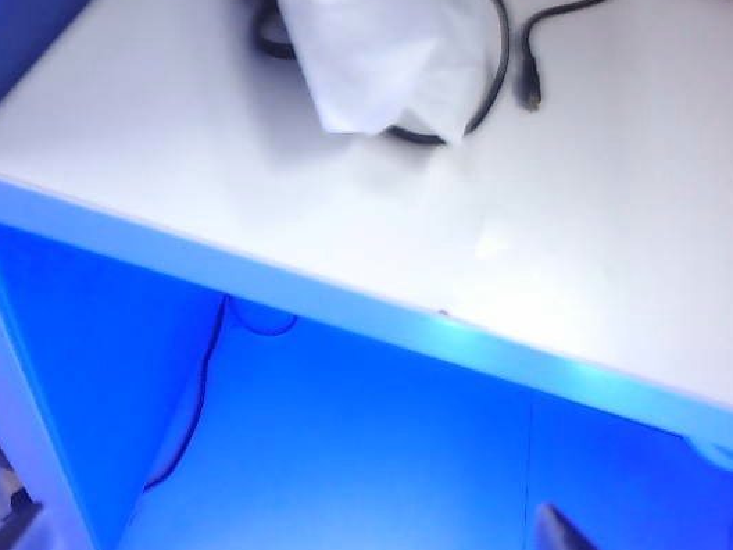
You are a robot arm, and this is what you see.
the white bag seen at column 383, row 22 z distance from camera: 237 mm
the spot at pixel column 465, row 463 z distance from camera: 946 mm
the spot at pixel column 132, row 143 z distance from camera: 222 mm
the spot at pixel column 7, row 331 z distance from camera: 280 mm
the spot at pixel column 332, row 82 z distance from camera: 213 mm
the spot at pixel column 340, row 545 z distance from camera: 840 mm
